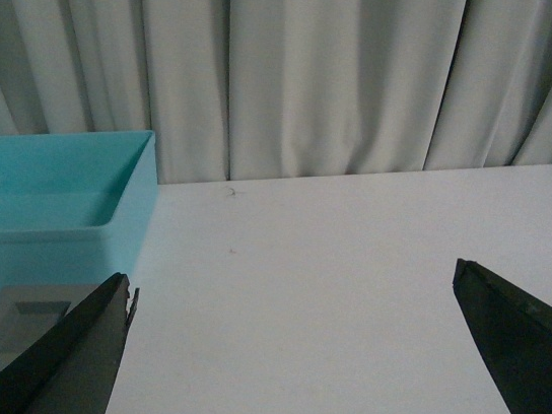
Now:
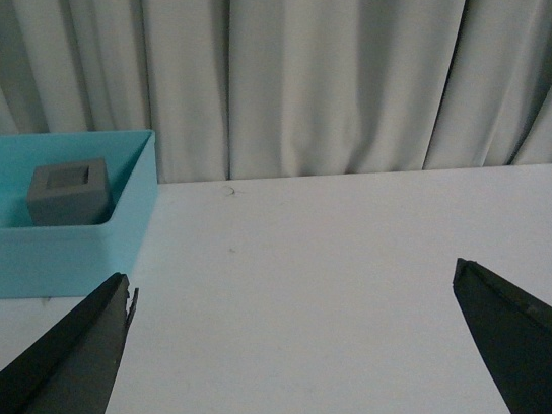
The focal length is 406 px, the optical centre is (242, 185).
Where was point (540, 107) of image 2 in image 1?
[540, 107]
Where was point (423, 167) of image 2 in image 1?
[424, 168]
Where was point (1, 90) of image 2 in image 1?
[1, 91]
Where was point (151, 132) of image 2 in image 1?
[151, 133]
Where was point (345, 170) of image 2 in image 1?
[346, 171]
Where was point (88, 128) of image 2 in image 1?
[88, 129]
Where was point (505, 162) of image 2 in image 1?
[506, 163]
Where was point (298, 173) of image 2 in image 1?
[299, 173]
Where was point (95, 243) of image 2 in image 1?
[96, 243]
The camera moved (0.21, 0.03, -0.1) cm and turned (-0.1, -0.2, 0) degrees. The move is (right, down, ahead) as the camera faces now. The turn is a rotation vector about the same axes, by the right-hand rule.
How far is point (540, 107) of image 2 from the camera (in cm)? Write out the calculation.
Match in image 1: (540, 107)
Lens distortion: small
Without the rotation = (540, 107) rotated by (0.1, 0.2, 0) degrees = (542, 106)
Disparity in x = 542 - 540 = 2 px, too small to triangulate
Estimated depth: about 62.6 cm
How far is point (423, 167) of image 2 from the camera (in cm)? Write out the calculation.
Match in image 1: (424, 168)
Lens distortion: small
Without the rotation = (424, 168) rotated by (0.1, 0.2, 0) degrees = (426, 167)
Disparity in x = 426 - 423 = 3 px, too small to triangulate
Estimated depth: about 66.6 cm
